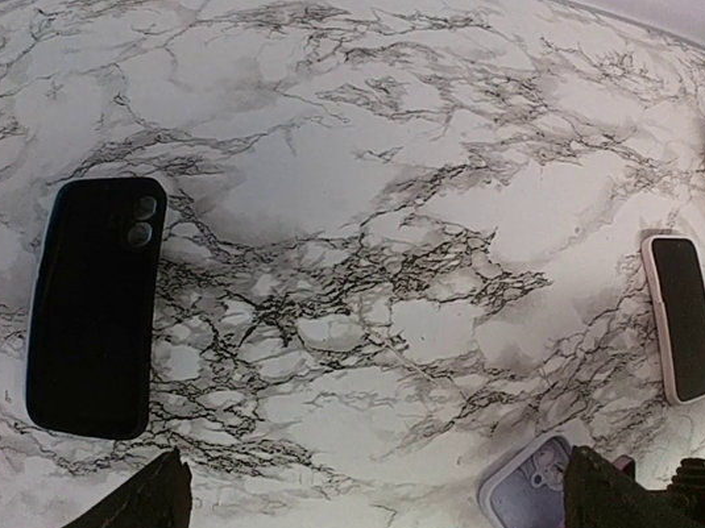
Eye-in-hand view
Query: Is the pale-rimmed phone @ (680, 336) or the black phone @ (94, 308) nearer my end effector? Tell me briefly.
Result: It's the black phone.
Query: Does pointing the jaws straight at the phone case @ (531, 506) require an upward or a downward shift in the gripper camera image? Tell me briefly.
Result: Needs to go down.
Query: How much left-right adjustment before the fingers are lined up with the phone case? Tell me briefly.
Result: Approximately 4.2 inches right.
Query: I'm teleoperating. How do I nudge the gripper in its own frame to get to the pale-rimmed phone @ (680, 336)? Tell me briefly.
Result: You'd move 10.3 inches right, 4.3 inches down and 7.6 inches forward.
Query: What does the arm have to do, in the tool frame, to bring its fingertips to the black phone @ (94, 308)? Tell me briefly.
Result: Shift 6.1 inches left, 1.2 inches down and 4.7 inches forward.
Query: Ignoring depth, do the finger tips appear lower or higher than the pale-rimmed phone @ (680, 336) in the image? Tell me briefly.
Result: In the image, the finger tips appear lower than the pale-rimmed phone @ (680, 336).
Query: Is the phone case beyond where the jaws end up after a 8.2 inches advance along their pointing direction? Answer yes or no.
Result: no
